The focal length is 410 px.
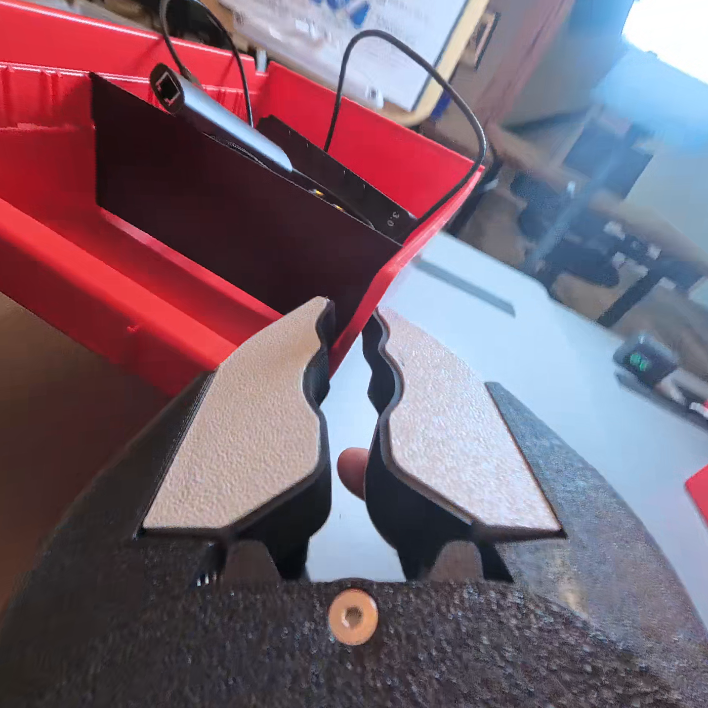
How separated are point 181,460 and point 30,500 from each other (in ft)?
0.64

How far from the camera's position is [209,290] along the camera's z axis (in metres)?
0.23

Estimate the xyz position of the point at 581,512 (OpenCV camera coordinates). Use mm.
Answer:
(37, 25, 67)

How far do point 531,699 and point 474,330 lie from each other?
511 millimetres

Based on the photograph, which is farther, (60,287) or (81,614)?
(60,287)

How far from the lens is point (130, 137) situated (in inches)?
8.17

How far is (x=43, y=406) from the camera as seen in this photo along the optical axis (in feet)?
0.80

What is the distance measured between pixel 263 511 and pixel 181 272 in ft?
0.67

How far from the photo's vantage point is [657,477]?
491mm

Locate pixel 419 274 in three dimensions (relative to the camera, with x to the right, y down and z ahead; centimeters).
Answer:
(9.5, -11.7, 57.8)

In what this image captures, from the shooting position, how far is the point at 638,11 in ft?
1.68

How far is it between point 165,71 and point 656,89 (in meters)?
0.68

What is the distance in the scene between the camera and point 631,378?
0.68 meters

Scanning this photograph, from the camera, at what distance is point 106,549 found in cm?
6.2

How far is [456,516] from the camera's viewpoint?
0.217 feet

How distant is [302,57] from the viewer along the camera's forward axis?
50.4cm

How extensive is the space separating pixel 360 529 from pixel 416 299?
320 millimetres

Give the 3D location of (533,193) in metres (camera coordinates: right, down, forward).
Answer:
(0.866, -0.780, 1.916)

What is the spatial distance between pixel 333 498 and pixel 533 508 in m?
0.23
